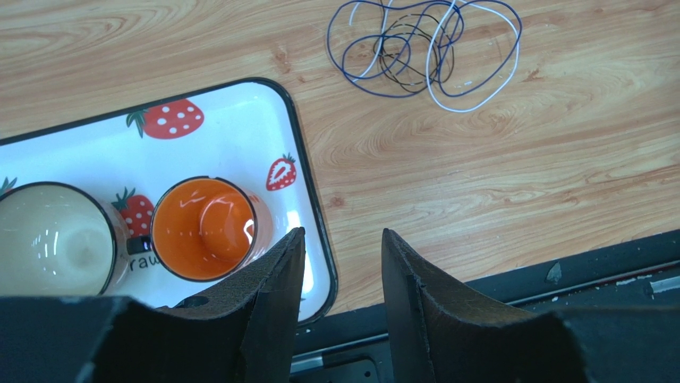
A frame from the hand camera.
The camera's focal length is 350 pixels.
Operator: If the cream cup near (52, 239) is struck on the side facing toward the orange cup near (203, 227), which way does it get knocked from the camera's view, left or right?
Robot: left
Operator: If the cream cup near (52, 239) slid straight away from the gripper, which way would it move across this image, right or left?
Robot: left
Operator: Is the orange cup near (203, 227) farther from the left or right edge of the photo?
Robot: right
